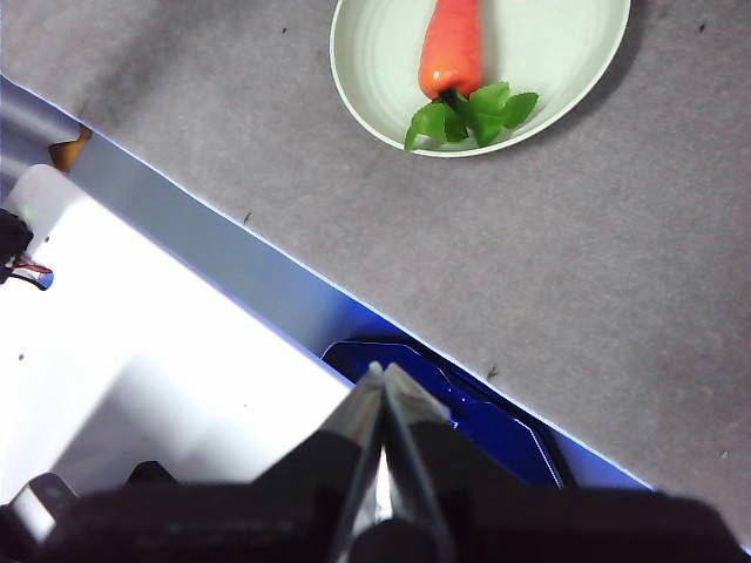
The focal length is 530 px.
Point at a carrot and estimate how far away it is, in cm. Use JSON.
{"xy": [452, 46], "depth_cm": 33.6}
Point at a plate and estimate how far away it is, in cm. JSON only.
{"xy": [552, 47], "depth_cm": 35.1}
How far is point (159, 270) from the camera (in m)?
0.432
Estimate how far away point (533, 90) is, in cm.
35.1
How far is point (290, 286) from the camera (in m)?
1.256
